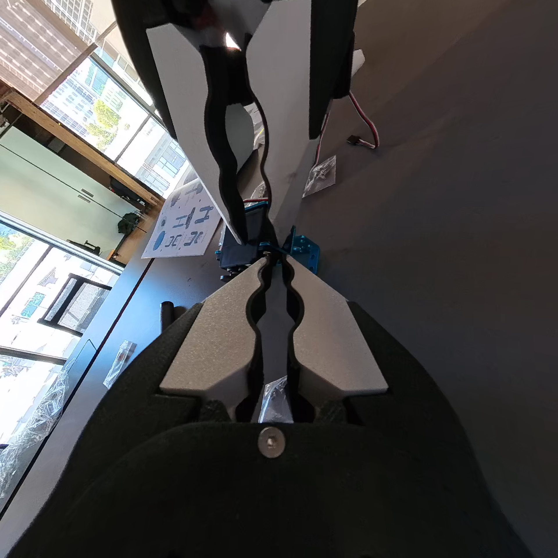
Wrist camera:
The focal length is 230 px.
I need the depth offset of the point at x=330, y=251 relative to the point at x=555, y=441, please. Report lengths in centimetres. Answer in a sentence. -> Along the optical axis, the point at x=330, y=251 is offset behind the point at x=555, y=441 by 10.5cm.
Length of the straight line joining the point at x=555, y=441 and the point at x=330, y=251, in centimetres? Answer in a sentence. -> Measured point to point, the point at x=555, y=441 and the point at x=330, y=251 are 14.2cm apart.
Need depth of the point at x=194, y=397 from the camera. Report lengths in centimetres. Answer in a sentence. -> Along the camera's viewing axis, the point at x=194, y=397 is 6.3cm out.
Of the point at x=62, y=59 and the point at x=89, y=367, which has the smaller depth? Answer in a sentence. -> Between the point at x=62, y=59 and the point at x=89, y=367, the lens is nearest to the point at x=89, y=367.
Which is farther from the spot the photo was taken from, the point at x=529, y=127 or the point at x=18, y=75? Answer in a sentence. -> Between the point at x=18, y=75 and the point at x=529, y=127, the one that lies farther from the camera is the point at x=18, y=75.
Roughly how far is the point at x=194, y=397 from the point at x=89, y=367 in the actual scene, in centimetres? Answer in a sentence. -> The vector from the point at x=194, y=397 to the point at x=89, y=367 has a length of 48.4cm.
